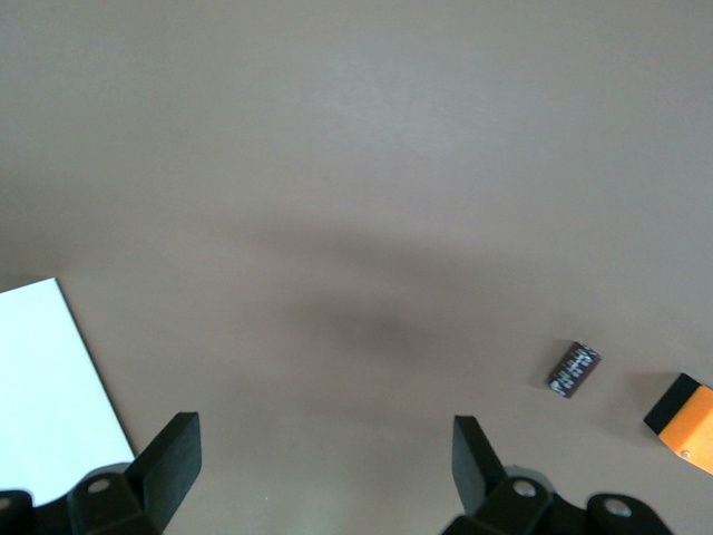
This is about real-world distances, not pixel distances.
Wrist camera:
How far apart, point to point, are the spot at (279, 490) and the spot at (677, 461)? approx. 51.4 cm
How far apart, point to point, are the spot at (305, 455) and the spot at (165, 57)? approx. 50.9 cm
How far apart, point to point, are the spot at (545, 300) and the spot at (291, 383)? approx. 32.5 cm
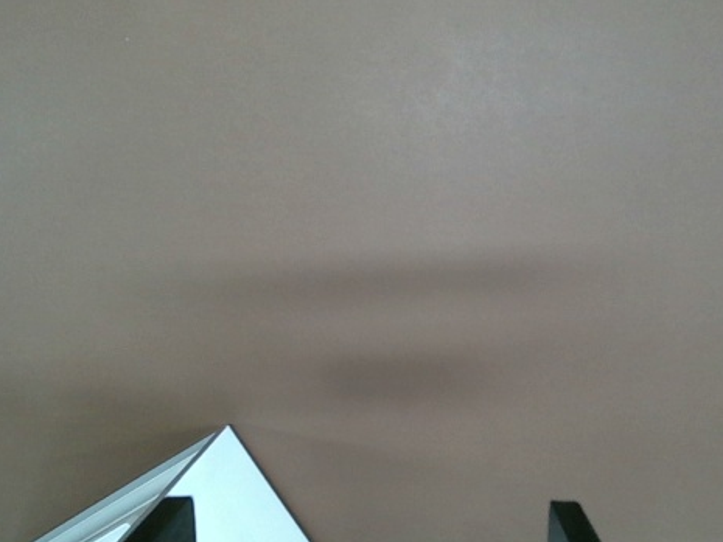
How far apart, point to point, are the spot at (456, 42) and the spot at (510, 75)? approx. 4.9 cm
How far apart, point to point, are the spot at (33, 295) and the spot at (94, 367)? approx. 8.2 cm
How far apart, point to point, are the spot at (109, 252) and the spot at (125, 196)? approx. 5.2 cm
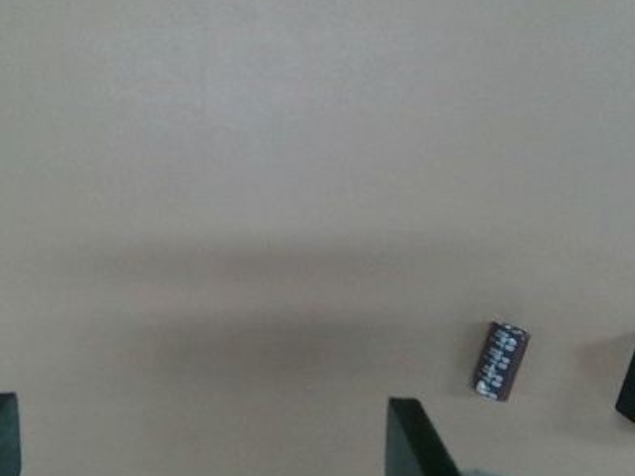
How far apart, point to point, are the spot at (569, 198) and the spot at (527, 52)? approx. 13.1 cm
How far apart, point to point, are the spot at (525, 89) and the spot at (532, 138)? approx. 4.2 cm
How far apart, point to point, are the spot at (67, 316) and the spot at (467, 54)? approx. 41.3 cm
